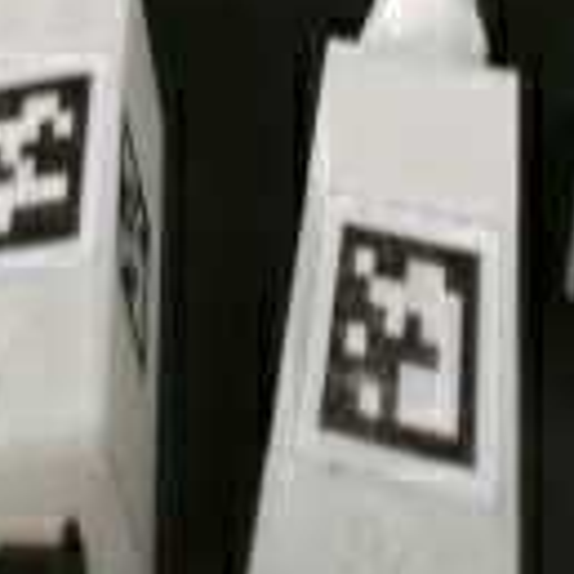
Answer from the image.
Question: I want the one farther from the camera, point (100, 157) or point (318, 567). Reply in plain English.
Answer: That would be point (100, 157).

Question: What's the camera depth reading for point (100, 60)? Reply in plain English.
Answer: 0.114 m, roughly.

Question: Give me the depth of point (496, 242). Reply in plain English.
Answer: Roughly 0.097 m.

